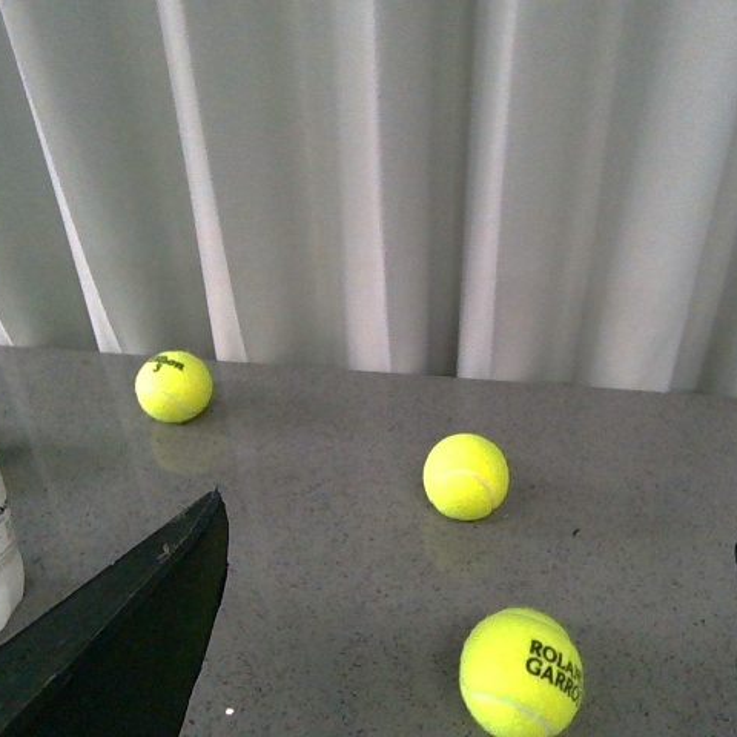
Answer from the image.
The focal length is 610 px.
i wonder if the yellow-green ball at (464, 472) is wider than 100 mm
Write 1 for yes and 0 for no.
0
